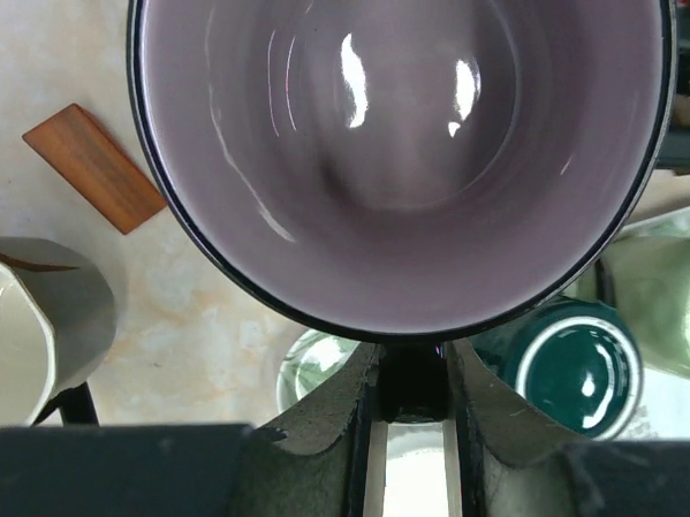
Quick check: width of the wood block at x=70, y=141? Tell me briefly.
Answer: Looks like 30 mm.
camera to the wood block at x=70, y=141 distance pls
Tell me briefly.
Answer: 243 mm from the camera.
